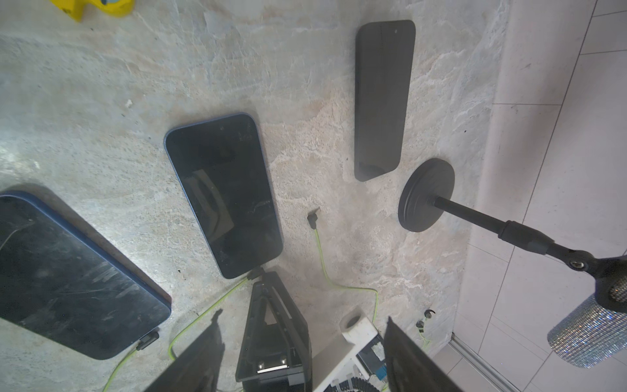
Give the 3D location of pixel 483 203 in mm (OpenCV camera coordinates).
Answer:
(375, 1, 464)

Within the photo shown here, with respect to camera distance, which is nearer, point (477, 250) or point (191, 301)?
point (191, 301)

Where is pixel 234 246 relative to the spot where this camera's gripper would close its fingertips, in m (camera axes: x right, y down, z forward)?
(-0.072, -0.010, 0.123)

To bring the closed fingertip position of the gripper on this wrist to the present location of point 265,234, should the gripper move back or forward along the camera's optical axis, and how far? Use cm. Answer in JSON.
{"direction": "forward", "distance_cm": 13.3}

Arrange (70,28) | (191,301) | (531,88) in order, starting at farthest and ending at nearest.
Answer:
(531,88) > (191,301) > (70,28)

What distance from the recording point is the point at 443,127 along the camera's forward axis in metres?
0.313

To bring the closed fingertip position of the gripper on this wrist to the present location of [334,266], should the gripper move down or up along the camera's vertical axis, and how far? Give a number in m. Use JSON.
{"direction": "down", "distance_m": 0.033}

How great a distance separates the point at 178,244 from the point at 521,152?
0.532m

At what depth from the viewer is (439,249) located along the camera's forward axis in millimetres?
454

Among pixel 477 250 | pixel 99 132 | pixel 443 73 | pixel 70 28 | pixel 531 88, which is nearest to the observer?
pixel 70 28

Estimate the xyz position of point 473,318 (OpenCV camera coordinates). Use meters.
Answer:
(0.495, 0.320, 0.649)

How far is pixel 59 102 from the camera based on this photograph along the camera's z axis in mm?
132

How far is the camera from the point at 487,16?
0.273m

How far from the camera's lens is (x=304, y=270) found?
0.285 meters

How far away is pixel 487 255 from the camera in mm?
526

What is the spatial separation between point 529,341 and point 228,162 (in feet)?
2.588

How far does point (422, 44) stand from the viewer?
0.797ft

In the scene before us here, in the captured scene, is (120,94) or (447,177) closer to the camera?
(120,94)

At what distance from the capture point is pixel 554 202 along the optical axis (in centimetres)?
37.2

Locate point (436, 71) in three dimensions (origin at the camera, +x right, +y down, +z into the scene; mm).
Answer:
(159, -150, 267)

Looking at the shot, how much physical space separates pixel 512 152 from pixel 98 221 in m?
0.574

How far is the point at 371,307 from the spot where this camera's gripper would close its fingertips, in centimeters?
35.8

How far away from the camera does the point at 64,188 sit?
0.146m

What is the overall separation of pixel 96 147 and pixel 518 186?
1.949ft

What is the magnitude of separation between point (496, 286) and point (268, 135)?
0.664 m

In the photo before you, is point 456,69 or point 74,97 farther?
point 456,69
